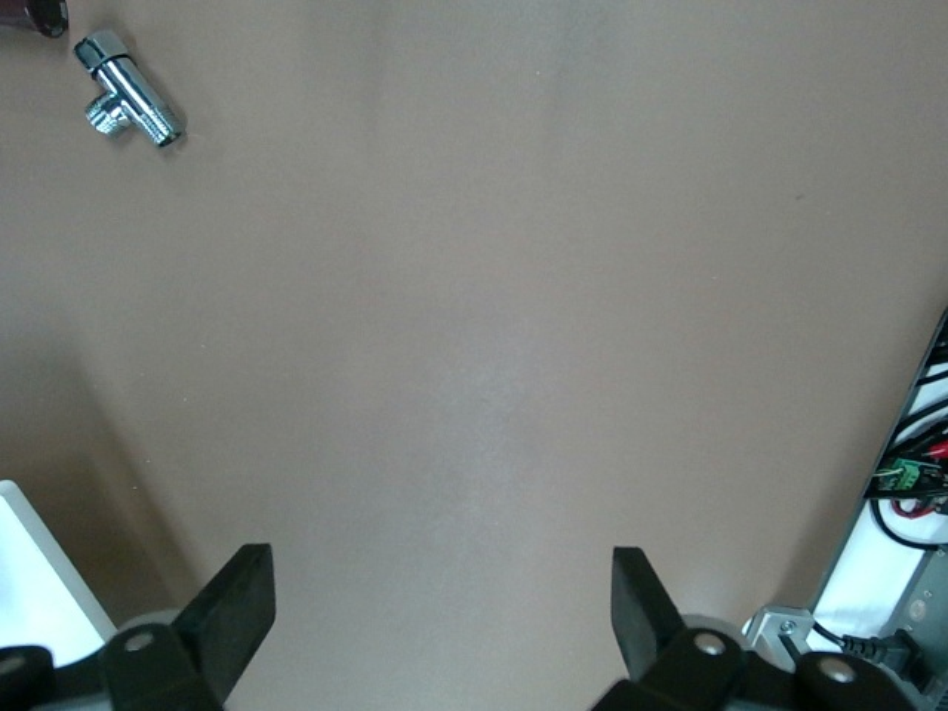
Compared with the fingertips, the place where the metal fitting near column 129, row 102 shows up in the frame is higher.
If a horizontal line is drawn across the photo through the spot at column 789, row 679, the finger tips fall above it.
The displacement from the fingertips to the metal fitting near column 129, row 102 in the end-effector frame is 0.180 metres to the left, 0.190 metres up and 0.162 metres forward.
